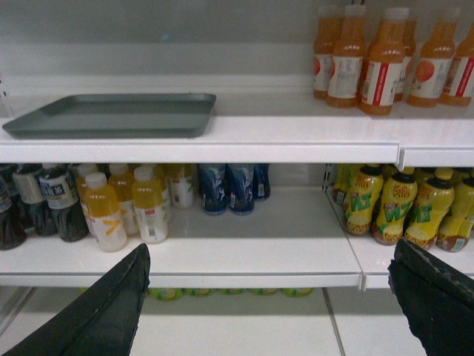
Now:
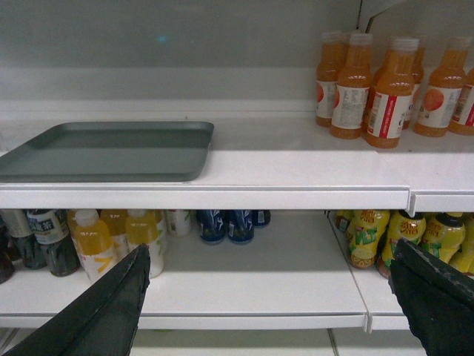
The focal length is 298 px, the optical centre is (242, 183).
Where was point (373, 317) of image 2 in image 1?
[367, 276]
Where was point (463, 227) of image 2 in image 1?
[452, 189]
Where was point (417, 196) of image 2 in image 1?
[406, 151]
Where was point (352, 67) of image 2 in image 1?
[346, 38]
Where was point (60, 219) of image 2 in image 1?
[70, 186]
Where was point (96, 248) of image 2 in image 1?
[105, 211]
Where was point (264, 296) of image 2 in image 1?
[264, 258]
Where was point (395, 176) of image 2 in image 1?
[387, 135]
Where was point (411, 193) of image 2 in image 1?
[400, 148]
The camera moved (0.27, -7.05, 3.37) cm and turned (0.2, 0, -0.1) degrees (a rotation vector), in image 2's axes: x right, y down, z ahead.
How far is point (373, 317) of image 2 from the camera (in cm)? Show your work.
Match in image 1: (367, 276)
Lens distortion: small
With the camera's turn undone = (367, 276) rotated by (-0.2, 0, 0.1) degrees = (367, 277)
Parallax in y = 277 - 317 = -40 px
Pixels from centre = 277 - 183 = 94 px
Depth = (focal length * move down - pixels from centre * move ahead) / parallax = (298 * (-7.05) - 94 * 3.37) / (-40) = (-2100.9 - 316.78) / (-40) = -2417.68 / (-40) = 60.4 cm
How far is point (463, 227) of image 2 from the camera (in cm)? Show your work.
Match in image 1: (452, 189)
Lens distortion: small
With the camera's turn undone = (452, 189) rotated by (-0.2, 0, 0.1) degrees = (452, 190)
Parallax in y = 190 - 227 = -37 px
Pixels from centre = 190 - 183 = 7 px
Depth = (focal length * move down - pixels from centre * move ahead) / parallax = (298 * (-7.05) - 7 * 3.37) / (-37) = (-2100.9 - 23.59) / (-37) = -2124.49 / (-37) = 57.4 cm
